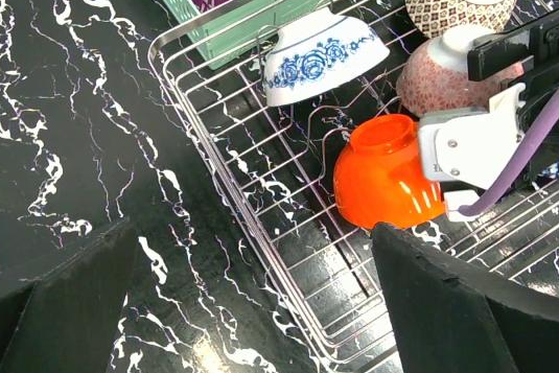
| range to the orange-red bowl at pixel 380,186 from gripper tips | 19 centimetres |
